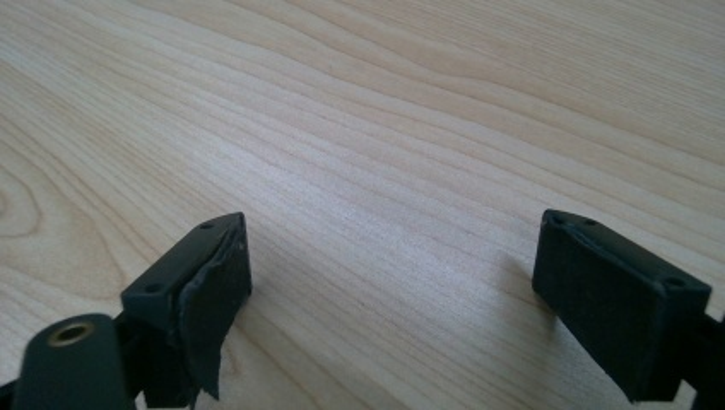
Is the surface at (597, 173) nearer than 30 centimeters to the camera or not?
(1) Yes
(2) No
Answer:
1
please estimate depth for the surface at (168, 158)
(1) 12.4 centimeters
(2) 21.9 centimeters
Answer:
1
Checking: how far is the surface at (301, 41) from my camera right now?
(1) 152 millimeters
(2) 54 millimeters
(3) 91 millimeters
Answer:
1
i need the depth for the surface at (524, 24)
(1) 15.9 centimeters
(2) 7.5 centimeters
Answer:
1
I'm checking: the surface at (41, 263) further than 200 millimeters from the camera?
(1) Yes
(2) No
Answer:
2
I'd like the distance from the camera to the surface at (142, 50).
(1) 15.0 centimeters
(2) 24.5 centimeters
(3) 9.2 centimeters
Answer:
1
